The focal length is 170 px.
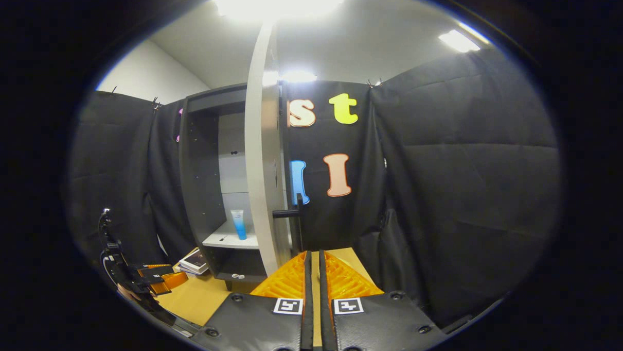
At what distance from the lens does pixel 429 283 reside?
0.544 metres

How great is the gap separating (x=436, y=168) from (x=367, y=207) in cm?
60.2

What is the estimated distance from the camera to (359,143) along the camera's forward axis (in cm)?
112.3

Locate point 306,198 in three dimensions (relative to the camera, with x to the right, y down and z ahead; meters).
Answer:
(-0.030, 0.164, 1.040)

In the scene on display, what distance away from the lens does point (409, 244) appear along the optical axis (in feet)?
2.600

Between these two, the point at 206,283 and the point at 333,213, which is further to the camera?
the point at 333,213

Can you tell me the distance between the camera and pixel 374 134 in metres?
1.106

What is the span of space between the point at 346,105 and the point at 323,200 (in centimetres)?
80.7

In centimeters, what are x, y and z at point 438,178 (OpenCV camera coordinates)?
(60.9, 0.8, 61.7)

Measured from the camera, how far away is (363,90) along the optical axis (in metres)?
1.130

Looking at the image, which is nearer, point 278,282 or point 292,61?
point 278,282

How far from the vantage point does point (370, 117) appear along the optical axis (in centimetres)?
112.5

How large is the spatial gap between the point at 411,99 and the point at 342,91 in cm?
55.1

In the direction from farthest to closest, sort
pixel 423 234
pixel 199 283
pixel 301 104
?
pixel 301 104 > pixel 423 234 > pixel 199 283

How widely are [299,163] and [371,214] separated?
0.646 m

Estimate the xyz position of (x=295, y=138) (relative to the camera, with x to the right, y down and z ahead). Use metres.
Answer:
(-0.106, -0.268, 1.033)

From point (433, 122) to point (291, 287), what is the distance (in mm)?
915

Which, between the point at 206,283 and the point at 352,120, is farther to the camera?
the point at 352,120

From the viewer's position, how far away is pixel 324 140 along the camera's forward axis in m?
1.077

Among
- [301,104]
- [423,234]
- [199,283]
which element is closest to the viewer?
[199,283]

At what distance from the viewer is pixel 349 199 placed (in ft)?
3.684

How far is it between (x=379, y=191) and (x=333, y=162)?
0.401m

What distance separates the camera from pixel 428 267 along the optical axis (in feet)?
1.930
